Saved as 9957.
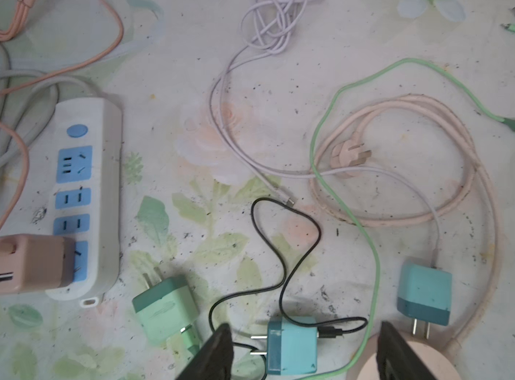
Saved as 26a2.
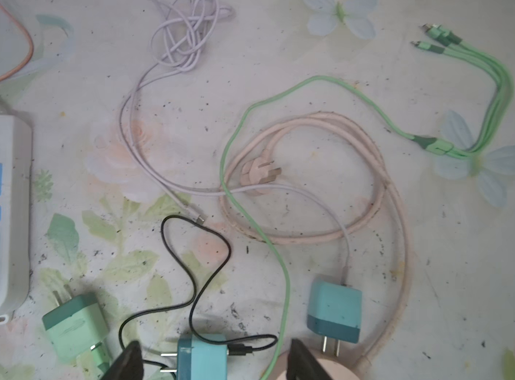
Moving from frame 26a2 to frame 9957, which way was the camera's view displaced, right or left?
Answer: left
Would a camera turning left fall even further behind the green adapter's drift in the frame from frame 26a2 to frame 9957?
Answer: yes
